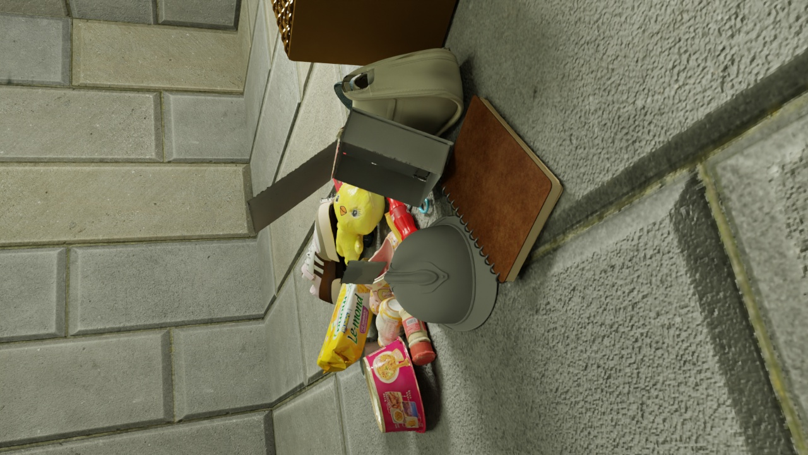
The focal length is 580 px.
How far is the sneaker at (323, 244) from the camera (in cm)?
138.3
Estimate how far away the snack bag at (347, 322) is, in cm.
125.4
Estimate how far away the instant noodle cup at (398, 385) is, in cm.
105.9
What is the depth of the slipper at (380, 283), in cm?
114.8
